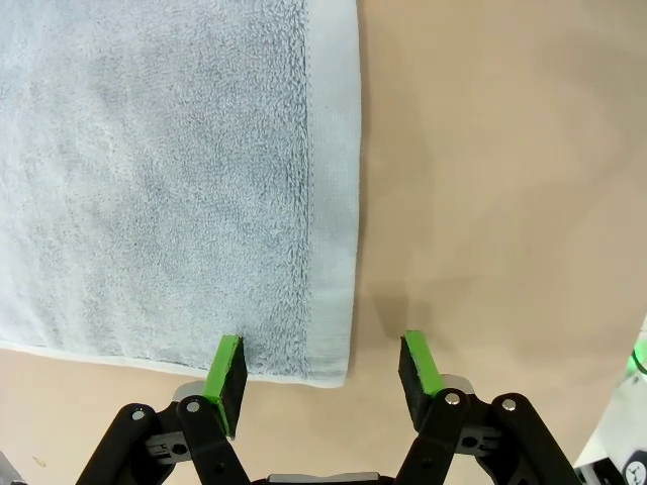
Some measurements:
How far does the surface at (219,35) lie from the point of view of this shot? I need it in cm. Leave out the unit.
11.5
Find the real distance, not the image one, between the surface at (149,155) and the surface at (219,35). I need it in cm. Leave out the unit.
5.5
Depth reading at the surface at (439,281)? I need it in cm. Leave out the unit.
14.7
